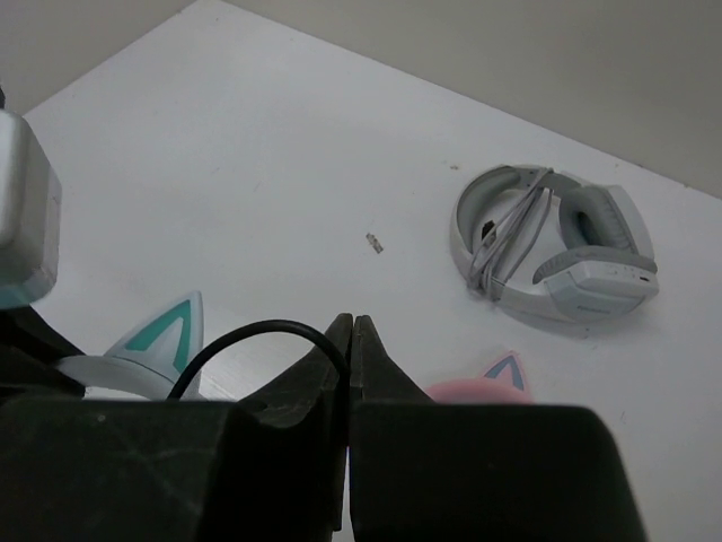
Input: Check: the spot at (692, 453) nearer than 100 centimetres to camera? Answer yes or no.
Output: Yes
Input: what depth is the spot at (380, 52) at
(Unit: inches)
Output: 27.5 inches
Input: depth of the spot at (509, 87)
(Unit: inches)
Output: 24.8 inches
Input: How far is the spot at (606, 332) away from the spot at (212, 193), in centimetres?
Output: 49.8 centimetres
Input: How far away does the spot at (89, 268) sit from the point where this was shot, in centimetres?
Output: 50.3 centimetres
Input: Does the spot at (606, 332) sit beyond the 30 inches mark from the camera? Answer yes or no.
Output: No
